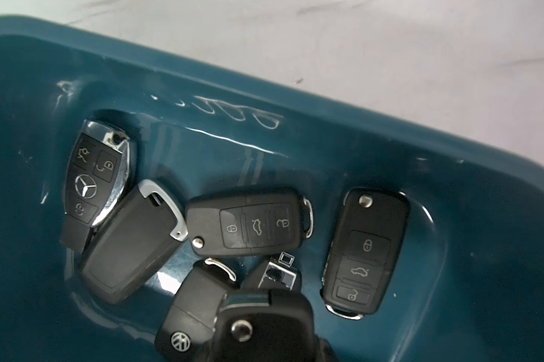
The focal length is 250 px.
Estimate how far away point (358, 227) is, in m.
0.128
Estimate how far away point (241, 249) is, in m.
0.136
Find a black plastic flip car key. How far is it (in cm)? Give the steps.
Position in the image: (141, 236)
Edge pixels: (94, 293), (172, 197)
Size in the image = sqrt((172 - 94)**2 + (293 - 197)**2) = 124 px
True size ~ 7.2 cm
Distance from the camera = focal length * true size / size in the image = 250 * 7.2 / 124 = 14.5 cm
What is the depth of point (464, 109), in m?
0.128
